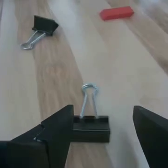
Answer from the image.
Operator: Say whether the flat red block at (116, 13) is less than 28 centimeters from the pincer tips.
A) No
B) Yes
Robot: B
